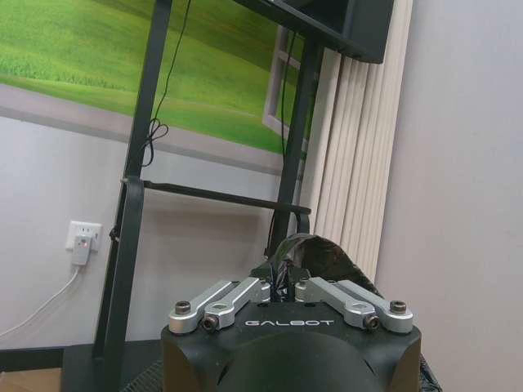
What depth does the camera see the spot at (128, 335) at? Use a full sentence.
Answer: The spot at (128, 335) sits 1029 millimetres from the camera.
Figure out whether the spot at (69, 224) or the spot at (360, 145) is nearer the camera. Use a full sentence.
Answer: Of the spot at (69, 224) and the spot at (360, 145), the one nearer the lens is the spot at (69, 224).
How much distance separates the camera from the spot at (510, 187)? Use a full sentence.
Answer: The photo places the spot at (510, 187) at a depth of 979 millimetres.
Out of the spot at (275, 123) and the spot at (68, 109), which one is the farther away? Use a full sentence.
Answer: Of the pair the spot at (275, 123) and the spot at (68, 109), the one farther out is the spot at (275, 123).
Where along the depth axis is the spot at (442, 241), counting from the camera? Use a full sentence.
Answer: Looking through the camera, the spot at (442, 241) is about 1140 millimetres away.
how far away is the spot at (360, 145) from the spot at (69, 224)
Use a full sentence.
Answer: The distance of the spot at (69, 224) from the spot at (360, 145) is about 1041 millimetres.
